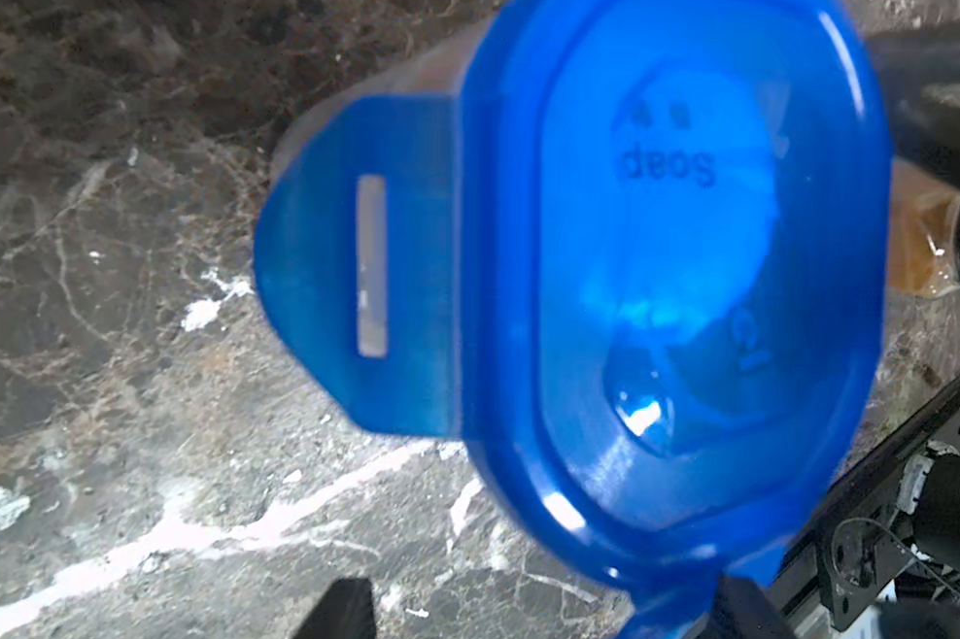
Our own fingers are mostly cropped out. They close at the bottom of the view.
- What's the depth to the blue clip lid located at (x=640, y=201)?
A) 4cm B) 8cm C) 38cm D) 18cm
- B
- For the fingers to point straight at the blue clip lid located at (x=640, y=201), how much horizontal and vertical travel is needed?
A) 1cm right and 6cm down B) 1cm right and 6cm up
- B
